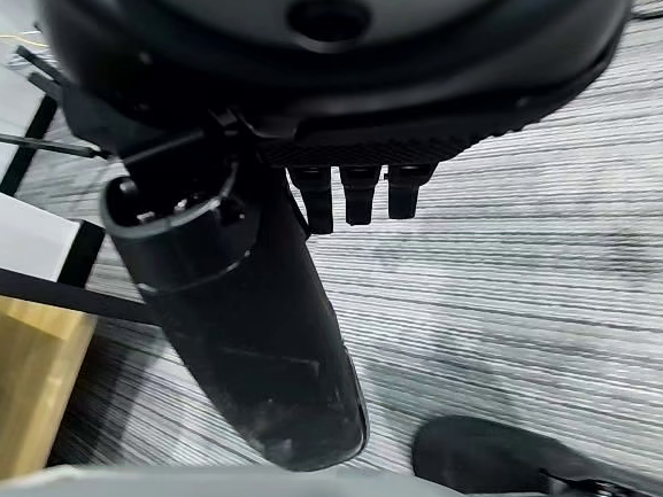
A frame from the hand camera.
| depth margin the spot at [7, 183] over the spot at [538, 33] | 35.8in |
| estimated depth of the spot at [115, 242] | 2.3in |
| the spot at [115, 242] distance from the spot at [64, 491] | 3.2in |
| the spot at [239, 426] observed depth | 3.4in |
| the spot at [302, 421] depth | 3.5in |
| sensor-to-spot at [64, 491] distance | 3.5in |
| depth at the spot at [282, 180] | 2.8in |
